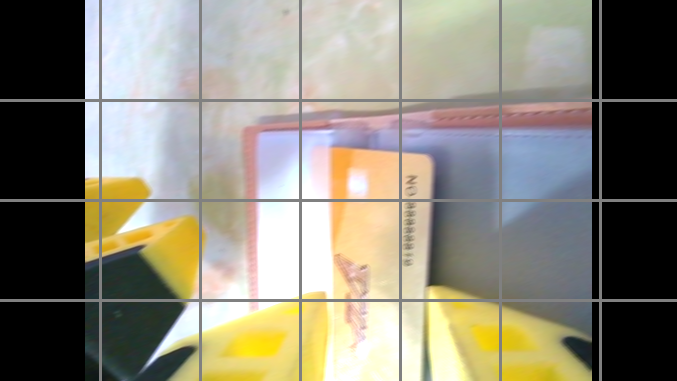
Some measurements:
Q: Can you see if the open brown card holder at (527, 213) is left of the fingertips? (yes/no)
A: no
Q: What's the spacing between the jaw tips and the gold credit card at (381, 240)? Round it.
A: 2 cm
